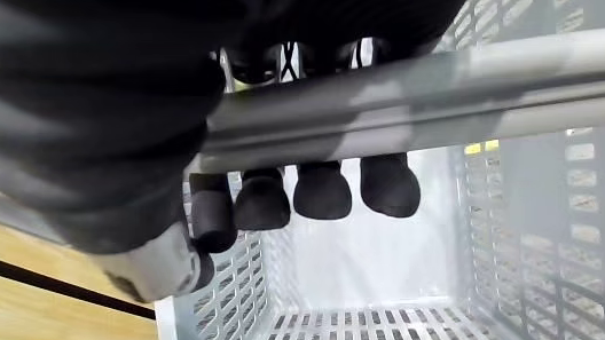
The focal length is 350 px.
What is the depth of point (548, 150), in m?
0.21
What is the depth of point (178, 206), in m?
0.08
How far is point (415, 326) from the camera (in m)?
0.31
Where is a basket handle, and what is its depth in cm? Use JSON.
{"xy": [446, 97], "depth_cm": 7.9}
